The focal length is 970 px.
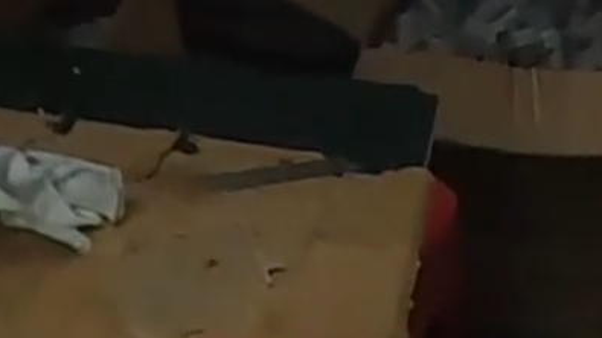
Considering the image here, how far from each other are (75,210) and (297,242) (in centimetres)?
11.6

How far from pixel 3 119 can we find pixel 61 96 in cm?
8.1

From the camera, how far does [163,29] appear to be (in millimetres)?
1113

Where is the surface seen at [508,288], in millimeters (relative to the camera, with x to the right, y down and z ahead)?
(279, 161, 1328)

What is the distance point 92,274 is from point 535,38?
1276 mm

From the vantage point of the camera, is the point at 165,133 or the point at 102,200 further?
the point at 165,133

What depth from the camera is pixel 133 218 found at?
1.657ft

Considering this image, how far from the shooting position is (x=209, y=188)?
53.9 centimetres

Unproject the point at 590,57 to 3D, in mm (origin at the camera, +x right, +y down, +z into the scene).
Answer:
(507, -197, 1718)

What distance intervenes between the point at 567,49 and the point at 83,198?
1.29 meters

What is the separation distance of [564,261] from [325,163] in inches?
32.76

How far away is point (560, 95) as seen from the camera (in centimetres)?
123.9

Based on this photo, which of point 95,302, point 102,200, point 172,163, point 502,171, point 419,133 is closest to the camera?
point 95,302

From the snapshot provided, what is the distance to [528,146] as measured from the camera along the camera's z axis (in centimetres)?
118.1

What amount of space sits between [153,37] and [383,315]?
0.72 meters

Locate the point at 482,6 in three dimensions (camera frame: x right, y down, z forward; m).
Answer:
(0.320, -0.287, 1.716)

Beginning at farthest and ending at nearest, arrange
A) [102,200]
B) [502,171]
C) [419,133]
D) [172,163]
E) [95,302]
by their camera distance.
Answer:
[502,171], [419,133], [172,163], [102,200], [95,302]

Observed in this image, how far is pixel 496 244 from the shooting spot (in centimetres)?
124.8

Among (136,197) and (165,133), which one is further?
(165,133)

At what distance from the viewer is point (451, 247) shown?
124.2cm

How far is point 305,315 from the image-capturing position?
44.2cm

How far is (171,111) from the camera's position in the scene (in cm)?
68.2
